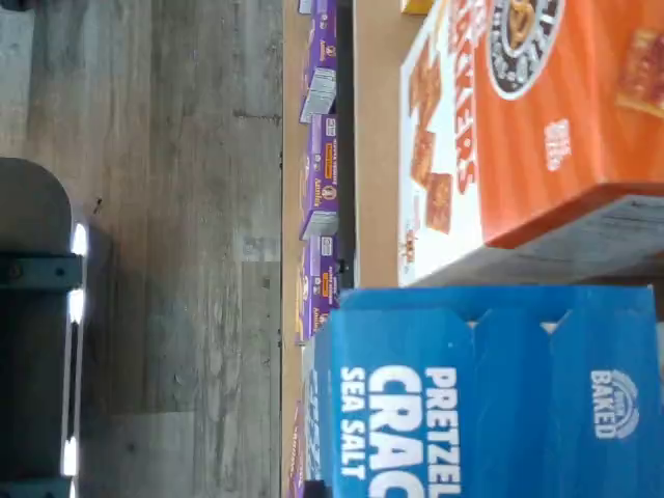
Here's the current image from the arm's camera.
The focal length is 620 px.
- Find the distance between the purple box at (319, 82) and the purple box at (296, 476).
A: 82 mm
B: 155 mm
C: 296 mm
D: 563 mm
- D
